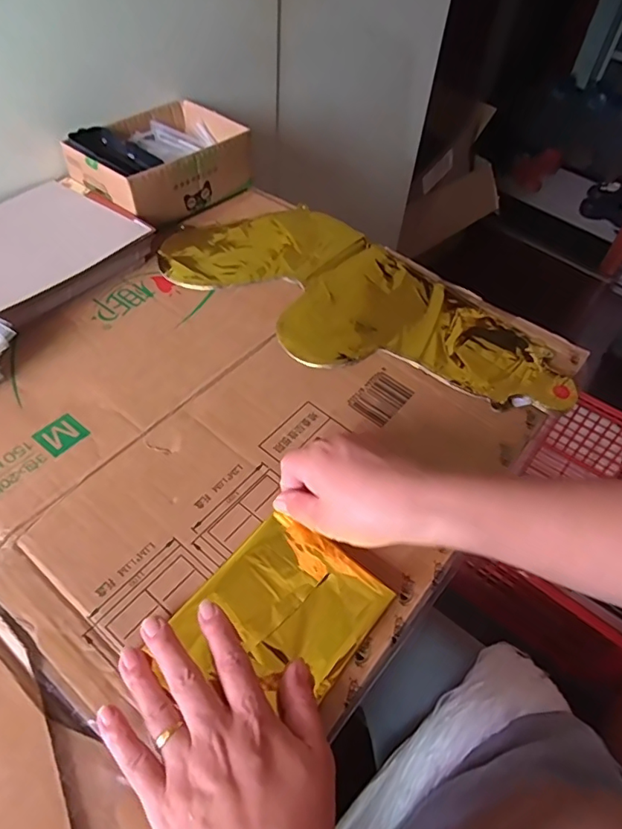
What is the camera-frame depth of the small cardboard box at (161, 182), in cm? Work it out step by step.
Edges: (85, 186), (248, 127)
Actual size across the view ≈ 20.7 cm
Size in the image = √((248 - 85)² + (186 - 127)²) = 173 px
Focal length ≈ 530 px
Distance from the camera = focal length × actual size / size in the image = 530 × 20.7 / 173 = 63.4 cm
